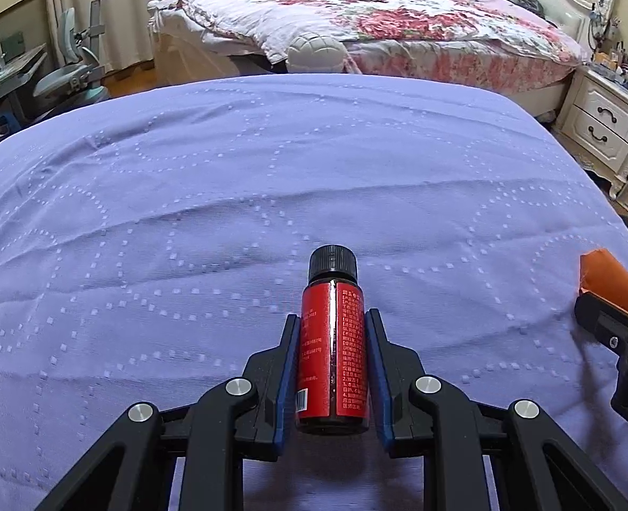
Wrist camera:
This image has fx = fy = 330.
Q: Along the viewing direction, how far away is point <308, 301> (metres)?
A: 0.114 metres
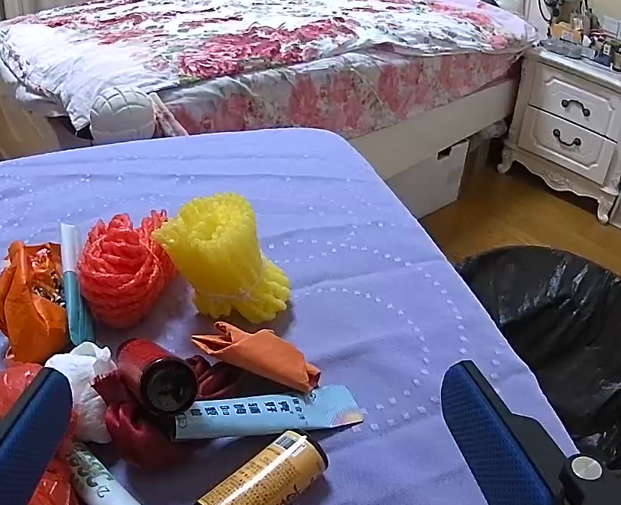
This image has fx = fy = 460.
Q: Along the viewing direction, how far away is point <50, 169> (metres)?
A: 0.378 metres
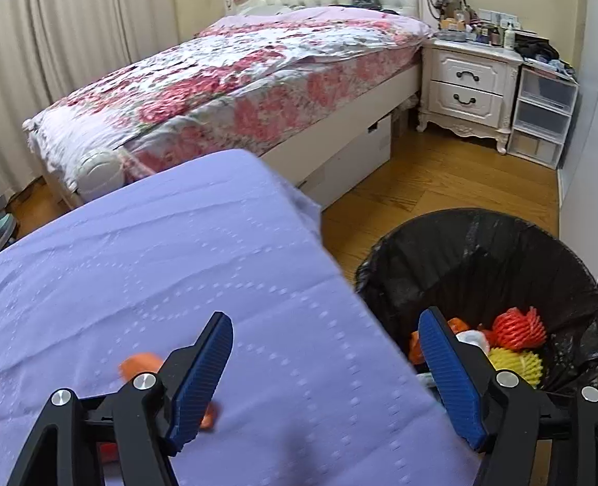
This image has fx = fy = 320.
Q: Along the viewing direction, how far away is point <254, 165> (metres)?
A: 0.322 metres
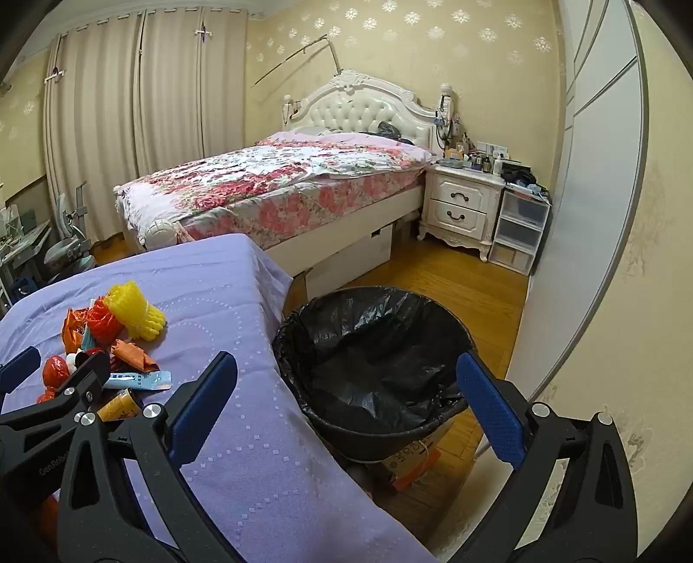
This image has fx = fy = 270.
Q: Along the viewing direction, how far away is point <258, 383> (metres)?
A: 0.203 metres
